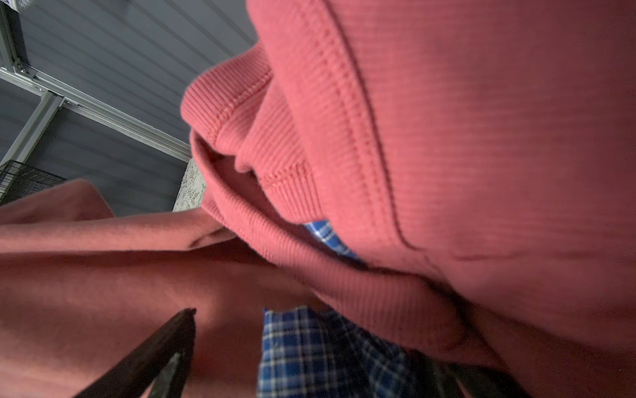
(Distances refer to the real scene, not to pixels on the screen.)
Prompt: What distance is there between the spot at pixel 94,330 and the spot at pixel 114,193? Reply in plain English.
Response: A straight line from the spot at pixel 94,330 to the spot at pixel 114,193 would be 31 in long.

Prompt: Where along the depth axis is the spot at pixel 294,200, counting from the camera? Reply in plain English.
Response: The spot at pixel 294,200 is at a depth of 3 in.

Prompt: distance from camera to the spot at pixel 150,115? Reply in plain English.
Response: The distance between the camera and the spot at pixel 150,115 comes out to 28 in.

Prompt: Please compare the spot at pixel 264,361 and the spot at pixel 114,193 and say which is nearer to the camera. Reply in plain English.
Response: For the spot at pixel 264,361 versus the spot at pixel 114,193, closer to the camera is the spot at pixel 264,361.

